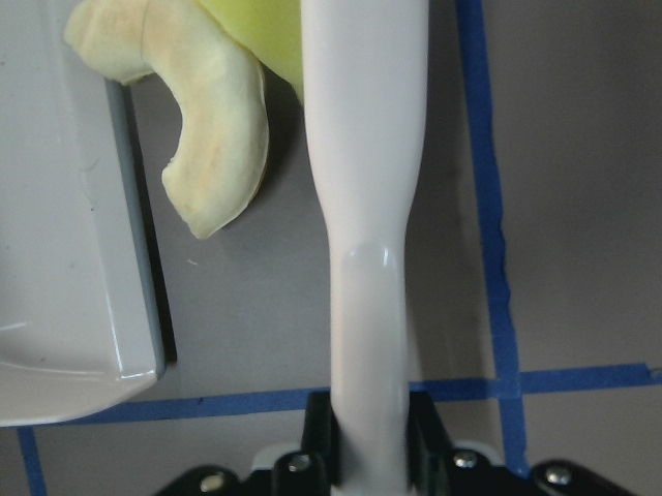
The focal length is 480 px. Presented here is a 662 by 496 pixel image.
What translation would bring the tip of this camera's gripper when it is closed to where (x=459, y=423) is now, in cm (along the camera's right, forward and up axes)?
(4.3, 4.8, -1.8)

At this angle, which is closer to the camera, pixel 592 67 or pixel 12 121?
pixel 592 67

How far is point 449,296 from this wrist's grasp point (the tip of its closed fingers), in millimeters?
68

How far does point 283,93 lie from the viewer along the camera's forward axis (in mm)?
203

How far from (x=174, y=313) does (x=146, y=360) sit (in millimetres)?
26

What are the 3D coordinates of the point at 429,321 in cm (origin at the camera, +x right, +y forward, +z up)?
(4.2, 20.5, -3.1)

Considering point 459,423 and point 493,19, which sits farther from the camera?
point 459,423

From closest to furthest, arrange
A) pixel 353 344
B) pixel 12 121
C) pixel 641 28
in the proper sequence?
pixel 353 344, pixel 641 28, pixel 12 121

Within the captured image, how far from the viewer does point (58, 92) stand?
0.714 ft

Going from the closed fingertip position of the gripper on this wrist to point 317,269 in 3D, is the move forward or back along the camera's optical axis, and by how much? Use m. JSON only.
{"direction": "forward", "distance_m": 0.050}

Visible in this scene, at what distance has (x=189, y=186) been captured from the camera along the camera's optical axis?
0.667 ft

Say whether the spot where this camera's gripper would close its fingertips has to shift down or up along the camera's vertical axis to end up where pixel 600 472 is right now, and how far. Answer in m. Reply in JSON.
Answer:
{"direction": "down", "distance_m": 0.037}

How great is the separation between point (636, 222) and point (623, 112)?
0.142 ft

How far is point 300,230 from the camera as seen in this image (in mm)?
210

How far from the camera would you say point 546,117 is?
188mm

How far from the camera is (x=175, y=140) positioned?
0.214 meters

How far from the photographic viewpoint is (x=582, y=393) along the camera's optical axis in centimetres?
19.9

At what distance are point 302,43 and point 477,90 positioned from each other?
77 mm

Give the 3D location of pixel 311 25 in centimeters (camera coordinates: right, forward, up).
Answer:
(-0.6, 14.7, 6.9)

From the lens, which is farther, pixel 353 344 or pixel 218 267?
pixel 218 267

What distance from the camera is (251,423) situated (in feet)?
0.738

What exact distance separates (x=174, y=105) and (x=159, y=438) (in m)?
0.158

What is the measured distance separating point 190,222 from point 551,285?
0.154 m

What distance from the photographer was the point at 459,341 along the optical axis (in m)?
0.204

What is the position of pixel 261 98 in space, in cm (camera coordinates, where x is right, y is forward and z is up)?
(-2.9, 19.5, 6.1)

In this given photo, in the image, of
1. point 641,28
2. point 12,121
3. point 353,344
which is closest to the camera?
point 353,344

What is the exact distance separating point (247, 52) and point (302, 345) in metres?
0.125
